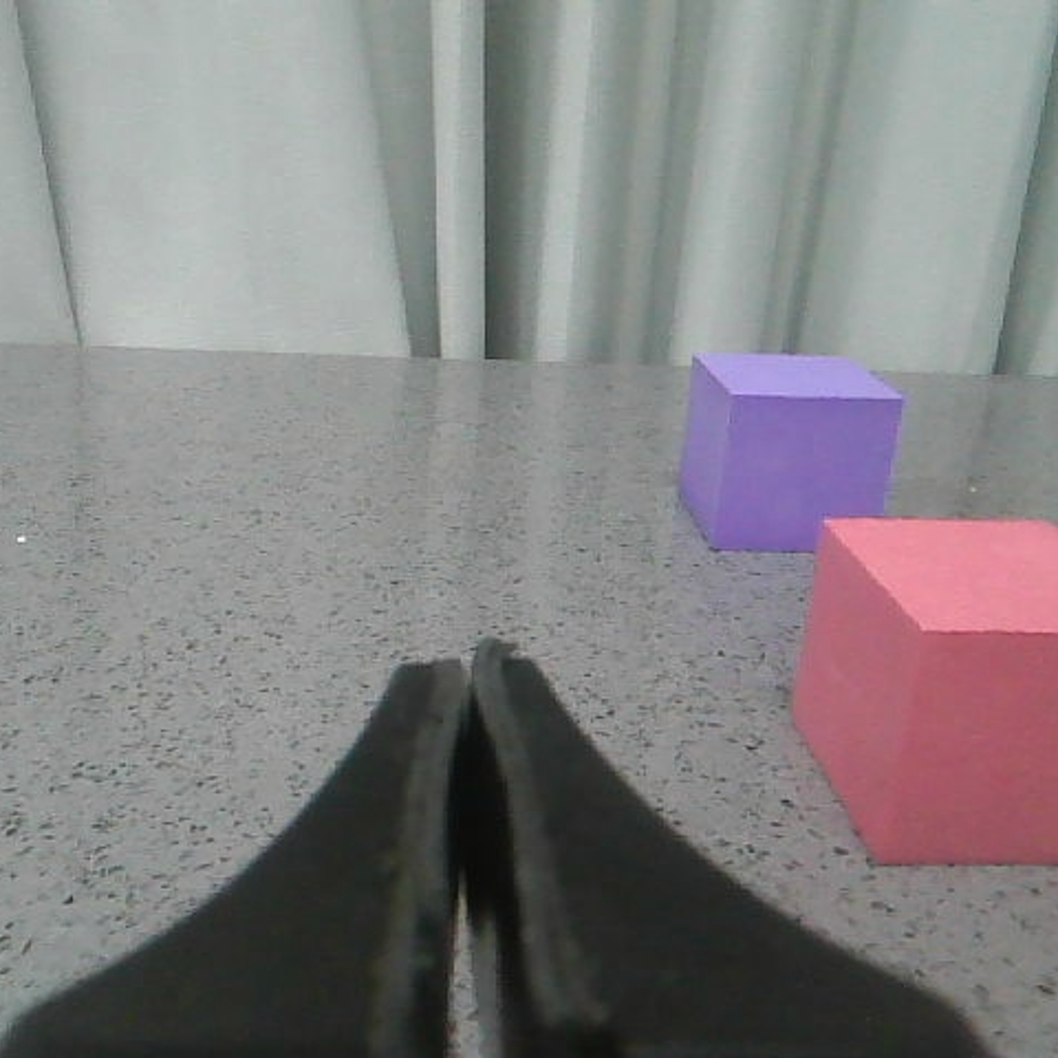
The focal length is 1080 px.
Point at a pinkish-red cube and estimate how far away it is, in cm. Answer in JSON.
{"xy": [981, 684], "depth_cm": 22.7}
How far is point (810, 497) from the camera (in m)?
0.39
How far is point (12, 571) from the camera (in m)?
0.37
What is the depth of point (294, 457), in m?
0.48
